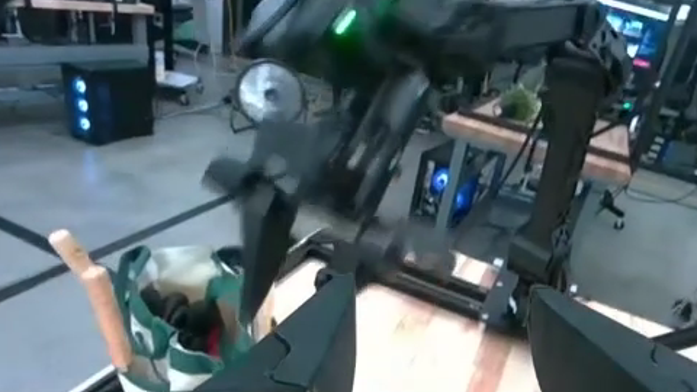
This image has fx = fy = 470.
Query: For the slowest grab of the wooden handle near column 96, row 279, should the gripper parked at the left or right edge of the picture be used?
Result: right
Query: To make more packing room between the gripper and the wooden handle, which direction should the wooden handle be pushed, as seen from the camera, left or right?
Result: left
